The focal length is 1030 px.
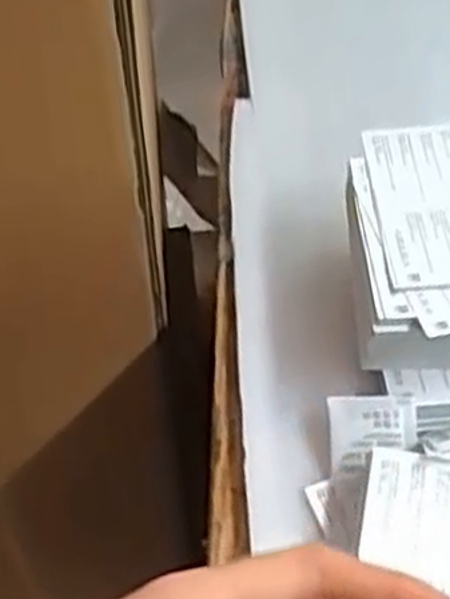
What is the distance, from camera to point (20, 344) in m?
0.567

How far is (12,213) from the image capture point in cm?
49.7

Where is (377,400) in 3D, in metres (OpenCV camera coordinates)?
(0.070, 0.047, 0.474)

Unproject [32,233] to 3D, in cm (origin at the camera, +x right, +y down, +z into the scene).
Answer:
(-9.4, -3.2, 50.9)

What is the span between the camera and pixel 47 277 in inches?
20.89

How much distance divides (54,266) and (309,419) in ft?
0.496

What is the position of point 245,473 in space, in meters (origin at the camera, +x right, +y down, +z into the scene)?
(0.009, 0.081, 0.476)

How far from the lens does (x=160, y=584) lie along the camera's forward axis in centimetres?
28.3

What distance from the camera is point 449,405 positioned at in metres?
0.480

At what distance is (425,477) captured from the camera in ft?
1.431

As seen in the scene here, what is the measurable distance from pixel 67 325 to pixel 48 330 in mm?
11

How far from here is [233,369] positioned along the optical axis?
1.705 feet

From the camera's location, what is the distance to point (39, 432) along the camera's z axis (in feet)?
2.067

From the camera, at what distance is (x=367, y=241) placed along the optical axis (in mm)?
498
